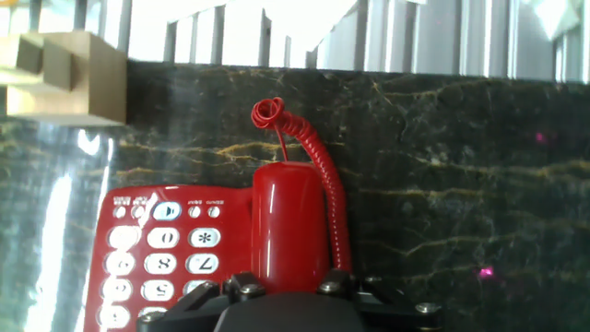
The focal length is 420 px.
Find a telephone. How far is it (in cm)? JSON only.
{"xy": [185, 235], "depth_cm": 30.3}
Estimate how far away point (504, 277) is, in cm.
32.7
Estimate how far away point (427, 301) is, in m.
0.33
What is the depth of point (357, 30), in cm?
34.1
